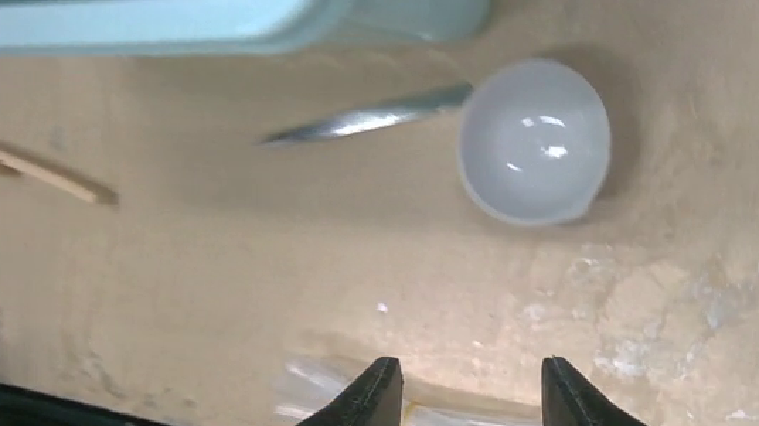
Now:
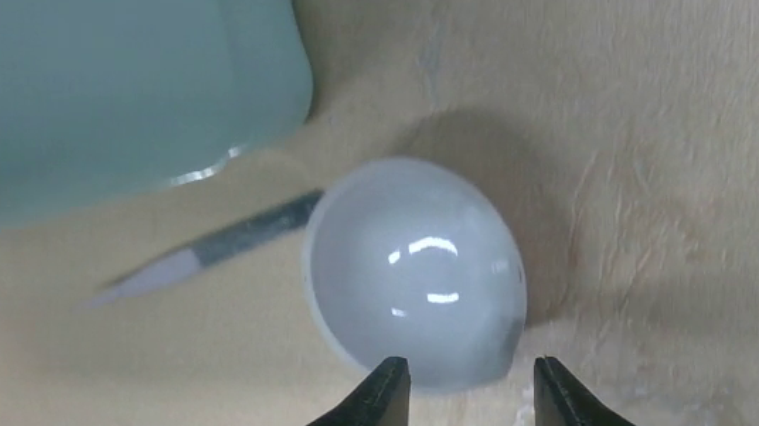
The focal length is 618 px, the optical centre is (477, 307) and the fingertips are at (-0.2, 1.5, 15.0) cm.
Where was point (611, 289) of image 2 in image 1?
[657, 178]
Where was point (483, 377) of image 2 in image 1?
[565, 217]
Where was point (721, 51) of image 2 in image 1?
[757, 34]
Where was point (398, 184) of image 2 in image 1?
[543, 77]
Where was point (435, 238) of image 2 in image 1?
[556, 119]
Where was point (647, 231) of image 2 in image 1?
[689, 142]
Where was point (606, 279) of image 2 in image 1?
[656, 171]
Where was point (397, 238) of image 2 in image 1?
[528, 115]
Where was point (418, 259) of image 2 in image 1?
[541, 131]
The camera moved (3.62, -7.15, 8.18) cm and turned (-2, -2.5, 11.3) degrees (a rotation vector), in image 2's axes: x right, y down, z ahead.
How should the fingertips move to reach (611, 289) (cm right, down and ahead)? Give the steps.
Match in image 1: (657, 178)
Lens distortion: small
Corrected for the turn = (657, 178) rotated by (2, 2.5, -11.3) degrees = (656, 117)
Parallax in y = 117 - 289 = -172 px
Pixels from centre = 117 - 307 = -190 px
Depth = (focal length × move down - pixels from centre × move ahead) / parallax = (618 × (-7.15) - (-190) × 8.18) / (-172) = (-4418.7 - (-1554.2)) / (-172) = -2864.5 / (-172) = 16.7 cm
Right of the camera = (x - centre x) × depth / focal length = (611 - 477) × 16.7 / 618 = 3.6 cm
Down from the camera = (y - centre y) × depth / focal length = (289 - 307) × 16.7 / 618 = -0.5 cm
Offset = (right, down, depth) - fingertips = (3.6, -0.5, 16.7) - (-0.2, 1.5, 15.0) = (3.8, -2.0, 1.7) cm
Between the fingers? no
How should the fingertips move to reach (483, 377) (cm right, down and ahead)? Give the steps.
Match in image 1: (565, 217)
Lens distortion: small
Corrected for the turn = (565, 217) rotated by (2, 2.5, -11.3) degrees = (571, 176)
Parallax in y = 176 - 377 = -201 px
Pixels from centre = 176 - 307 = -131 px
Depth = (focal length × move down - pixels from centre × move ahead) / parallax = (618 × (-7.15) - (-131) × 8.18) / (-201) = (-4418.7 - (-1071.58)) / (-201) = -3347.12 / (-201) = 16.7 cm
Right of the camera = (x - centre x) × depth / focal length = (483 - 477) × 16.7 / 618 = 0.2 cm
Down from the camera = (y - centre y) × depth / focal length = (377 - 307) × 16.7 / 618 = 1.9 cm
Offset = (right, down, depth) - fingertips = (0.2, 1.9, 16.7) - (-0.2, 1.5, 15.0) = (0.4, 0.4, 1.7) cm
Between the fingers? maybe
